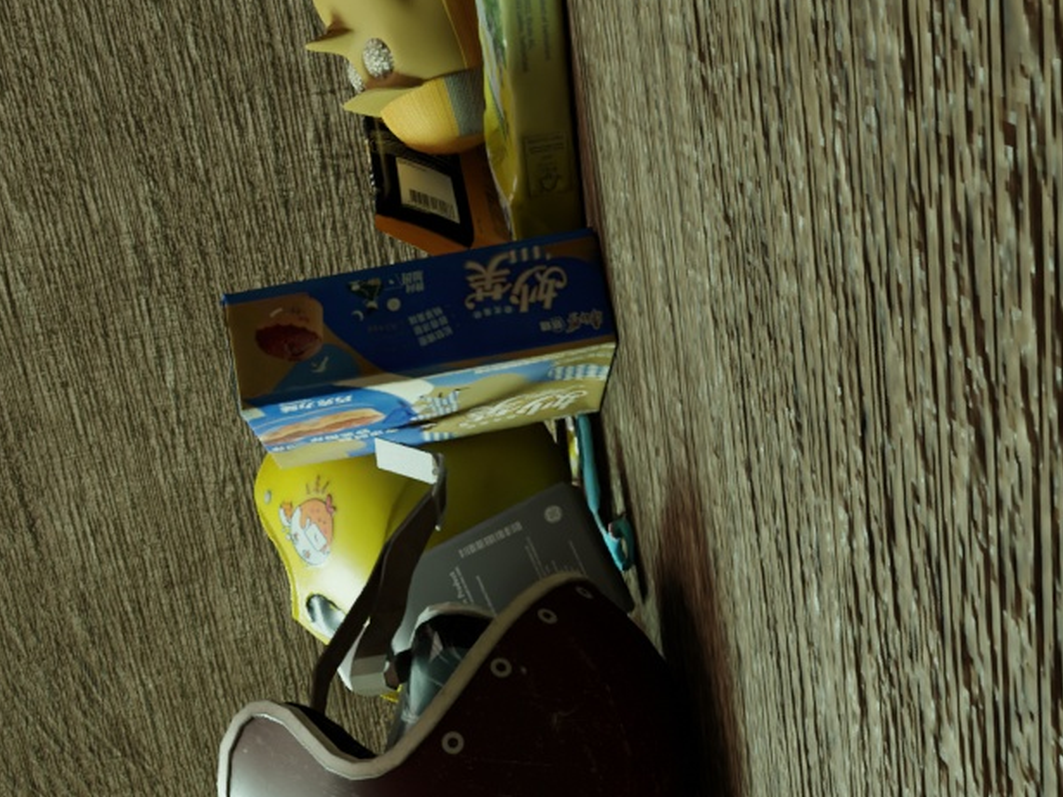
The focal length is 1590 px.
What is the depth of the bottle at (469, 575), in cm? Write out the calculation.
Endpoints: (340, 670), (624, 579)
Actual size ≈ 17.7 cm
Apparent size = sqrt((624 - 340)^2 + (670 - 579)^2) = 298 px
Depth = focal length * actual size / apparent size = 1590 * 17.7 / 298 = 94.4 cm
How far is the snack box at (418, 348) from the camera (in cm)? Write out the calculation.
Endpoints: (236, 385), (612, 316)
Actual size ≈ 21.9 cm
Apparent size = sqrt((612 - 236)^2 + (385 - 316)^2) = 382 px
Depth = focal length * actual size / apparent size = 1590 * 21.9 / 382 = 91.2 cm
